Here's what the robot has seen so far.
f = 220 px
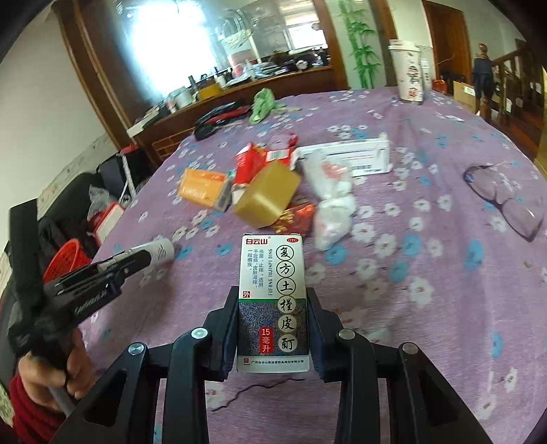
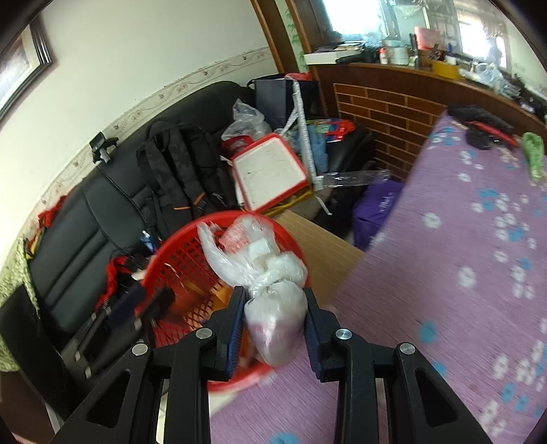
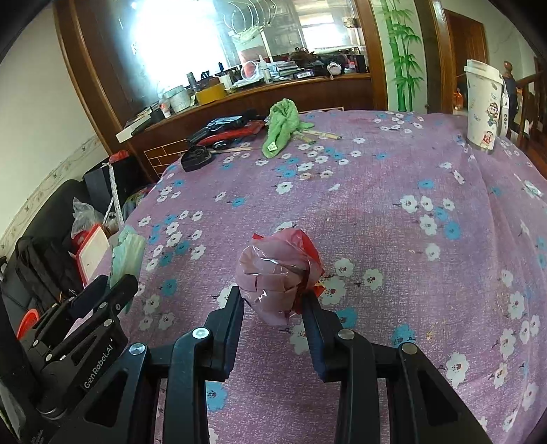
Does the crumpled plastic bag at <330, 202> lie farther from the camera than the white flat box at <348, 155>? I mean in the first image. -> no
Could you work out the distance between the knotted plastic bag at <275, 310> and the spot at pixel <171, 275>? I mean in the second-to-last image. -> 22.6 centimeters
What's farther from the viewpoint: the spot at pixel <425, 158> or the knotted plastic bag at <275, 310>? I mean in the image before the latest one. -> the spot at pixel <425, 158>
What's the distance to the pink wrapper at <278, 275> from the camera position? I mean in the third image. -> 9.7 centimeters
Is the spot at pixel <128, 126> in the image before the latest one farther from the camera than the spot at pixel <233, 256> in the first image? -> yes
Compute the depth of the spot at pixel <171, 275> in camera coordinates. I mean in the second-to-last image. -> 26.3 centimeters
